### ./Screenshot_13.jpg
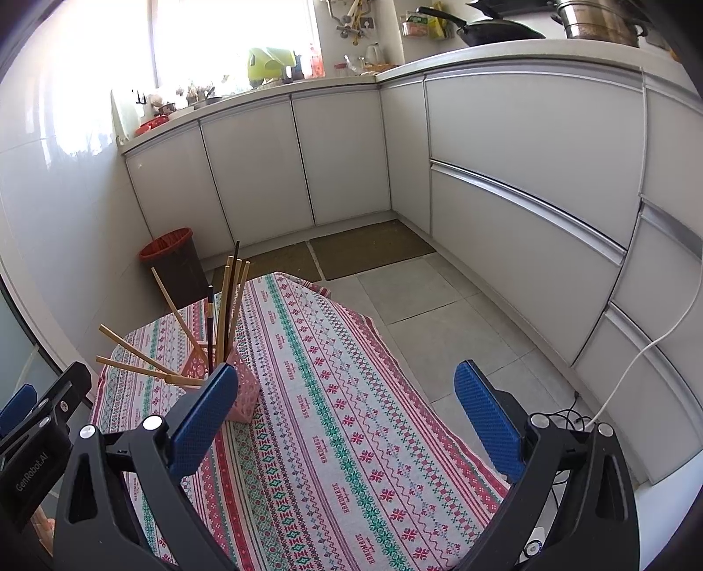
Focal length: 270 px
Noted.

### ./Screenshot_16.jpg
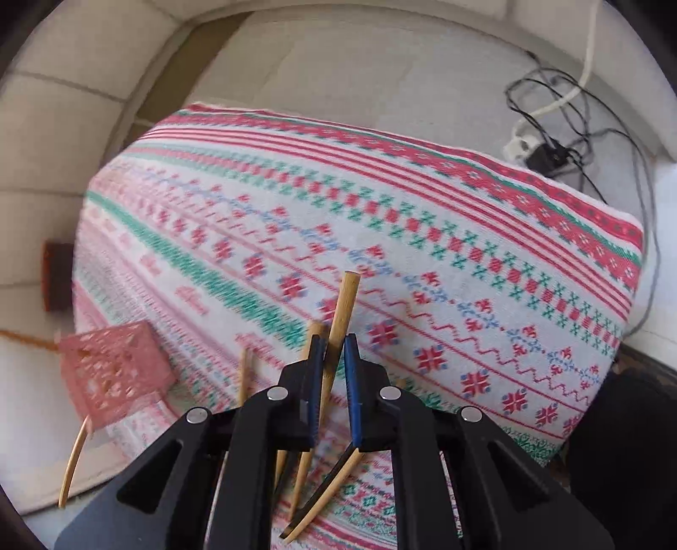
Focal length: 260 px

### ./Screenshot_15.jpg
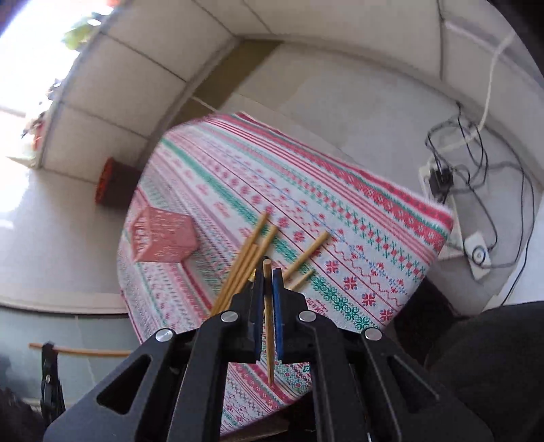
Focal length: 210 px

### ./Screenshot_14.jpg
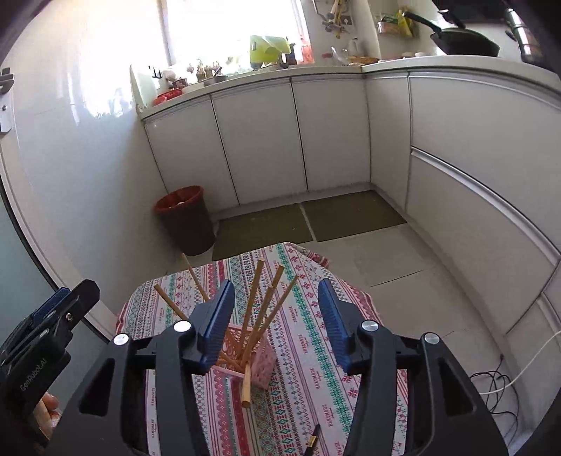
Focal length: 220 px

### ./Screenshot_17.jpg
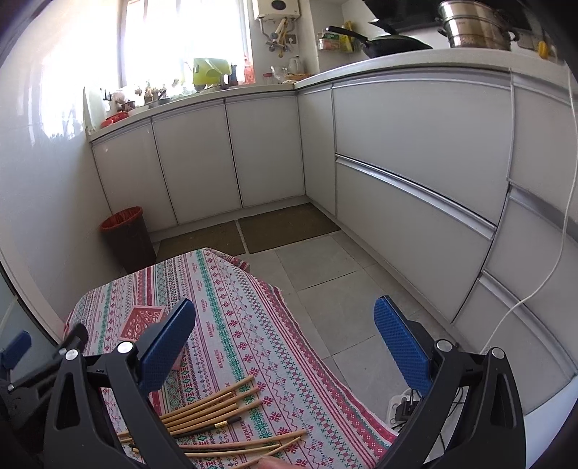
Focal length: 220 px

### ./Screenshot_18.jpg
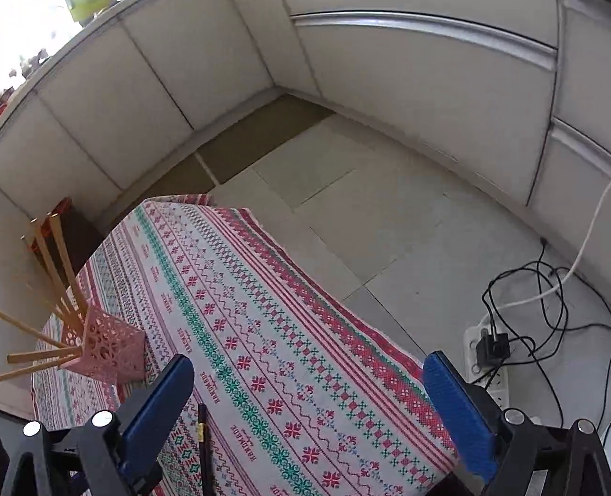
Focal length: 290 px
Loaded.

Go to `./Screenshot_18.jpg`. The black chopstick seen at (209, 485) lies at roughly 19.9 cm from the camera.
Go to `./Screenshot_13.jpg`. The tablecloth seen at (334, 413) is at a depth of 33.1 cm.
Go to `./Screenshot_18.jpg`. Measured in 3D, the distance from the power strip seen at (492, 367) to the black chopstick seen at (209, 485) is 42.5 cm.
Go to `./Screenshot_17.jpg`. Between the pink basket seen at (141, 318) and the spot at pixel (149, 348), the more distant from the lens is the pink basket seen at (141, 318).
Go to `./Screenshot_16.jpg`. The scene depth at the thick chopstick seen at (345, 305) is 11.2 cm.
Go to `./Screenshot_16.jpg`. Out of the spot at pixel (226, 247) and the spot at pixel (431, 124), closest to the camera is the spot at pixel (226, 247).
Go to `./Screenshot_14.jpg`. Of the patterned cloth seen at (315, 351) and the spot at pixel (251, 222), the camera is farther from the spot at pixel (251, 222).
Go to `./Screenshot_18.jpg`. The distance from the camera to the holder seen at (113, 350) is 27.0 cm.
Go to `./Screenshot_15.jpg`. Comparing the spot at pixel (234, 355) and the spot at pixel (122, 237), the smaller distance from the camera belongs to the spot at pixel (234, 355).
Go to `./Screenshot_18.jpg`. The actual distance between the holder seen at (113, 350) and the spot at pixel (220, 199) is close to 68.5 cm.
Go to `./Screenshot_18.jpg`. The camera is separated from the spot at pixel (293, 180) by 82.2 cm.
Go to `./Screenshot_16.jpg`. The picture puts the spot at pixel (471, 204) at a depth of 10.6 cm.
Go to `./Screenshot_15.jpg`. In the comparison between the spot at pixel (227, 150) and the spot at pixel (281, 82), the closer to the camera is the spot at pixel (227, 150).
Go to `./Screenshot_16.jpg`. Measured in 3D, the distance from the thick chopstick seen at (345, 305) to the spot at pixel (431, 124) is 37.4 cm.
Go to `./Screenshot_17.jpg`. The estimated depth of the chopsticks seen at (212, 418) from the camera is 22.9 cm.
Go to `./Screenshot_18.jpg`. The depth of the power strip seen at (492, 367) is 36.1 cm.
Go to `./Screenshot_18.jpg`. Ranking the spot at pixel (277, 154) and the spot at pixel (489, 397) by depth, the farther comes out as the spot at pixel (277, 154).
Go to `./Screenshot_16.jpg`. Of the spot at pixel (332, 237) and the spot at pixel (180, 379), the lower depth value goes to the spot at pixel (332, 237).
